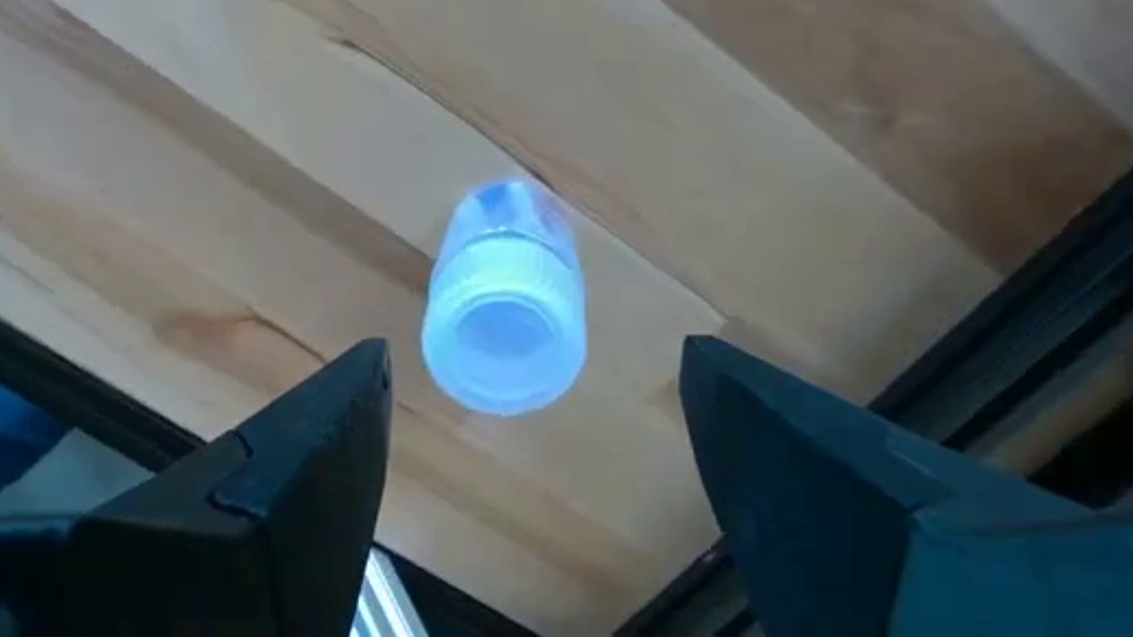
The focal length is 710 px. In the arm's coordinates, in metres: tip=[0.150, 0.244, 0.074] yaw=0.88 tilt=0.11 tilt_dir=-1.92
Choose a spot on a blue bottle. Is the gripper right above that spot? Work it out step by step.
Blue bottle: at (506, 296)
Going straight down, the gripper lands at: (549, 284)
Offset right in the image ~ -0.009 m
Offset up in the image ~ -0.002 m
Image right, in the arm's axes = (cos(yaw), sin(yaw)) = (cos(0.88), sin(0.88)) = (0.637, 0.771)
Image up, in the arm's axes = (-sin(yaw), cos(yaw)) = (-0.771, 0.637)
Move = offset right * image right + offset up * image up = -0.009 * (0.637, 0.771) + (-0.002) * (-0.771, 0.637) = (-0.004, -0.008) m
Goal = tip + move = (0.150, 0.244) + (-0.004, -0.008) = (0.146, 0.236) m
Distance to move = sqrt((-0.004)**2 + (-0.008)**2) = 0.009 m
Lined up (within 0.02 m)? 0.009 < 0.02, so yes
